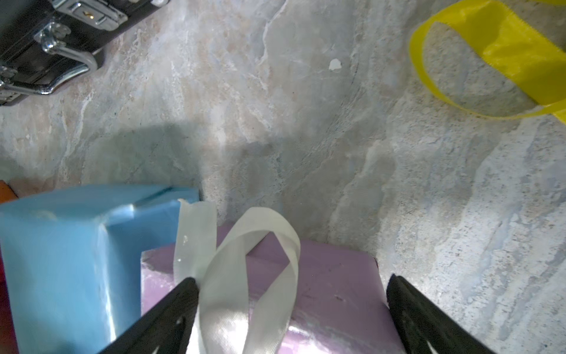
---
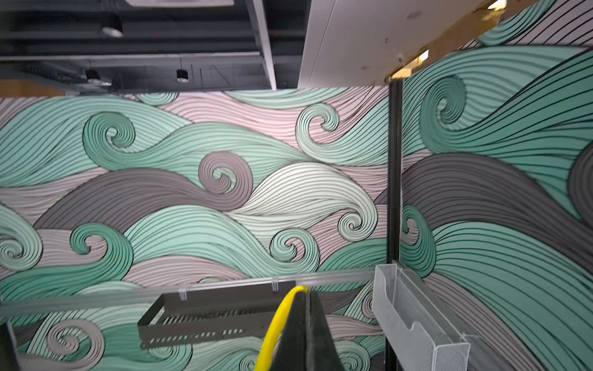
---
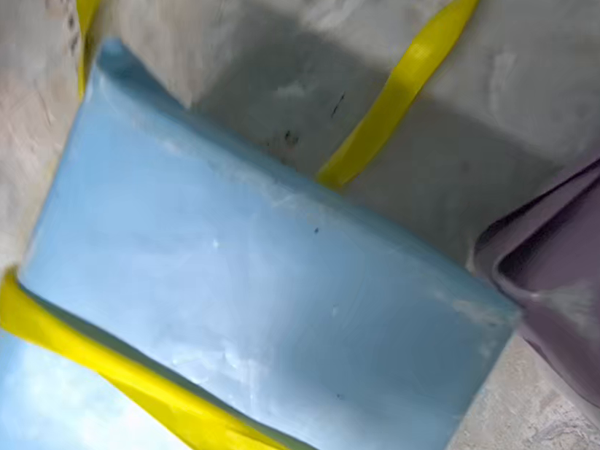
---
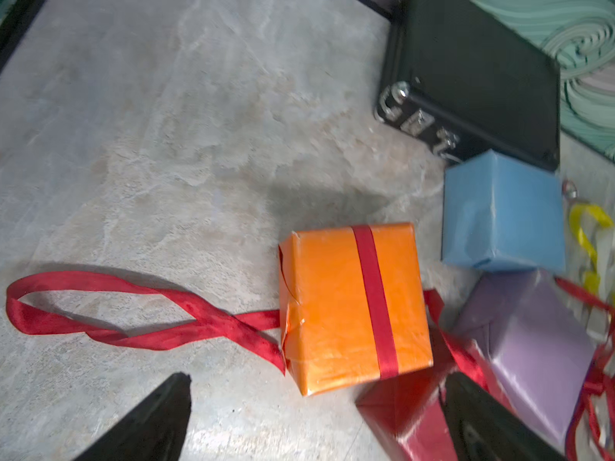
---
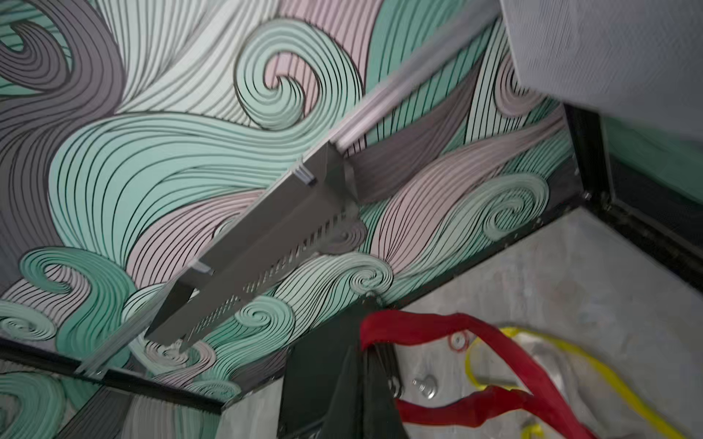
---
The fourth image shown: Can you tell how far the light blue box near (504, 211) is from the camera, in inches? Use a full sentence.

Relative to the camera, the light blue box near (504, 211) sits at a depth of 12.3 in.

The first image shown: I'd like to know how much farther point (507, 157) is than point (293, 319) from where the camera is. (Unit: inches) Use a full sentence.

With point (293, 319) set to zero depth, point (507, 157) sits at 1.5 in.

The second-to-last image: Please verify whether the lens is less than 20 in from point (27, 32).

yes

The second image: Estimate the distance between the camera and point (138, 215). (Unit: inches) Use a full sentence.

Point (138, 215) is at a depth of 24.4 in.

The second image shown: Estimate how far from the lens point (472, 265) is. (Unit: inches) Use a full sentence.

The distance from the camera to point (472, 265) is 15.8 in.

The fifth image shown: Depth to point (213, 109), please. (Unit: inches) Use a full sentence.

The image puts point (213, 109) at a depth of 14.0 in.

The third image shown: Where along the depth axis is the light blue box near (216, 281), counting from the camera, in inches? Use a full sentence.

Seen from the camera, the light blue box near (216, 281) lies at a depth of 5.2 in.

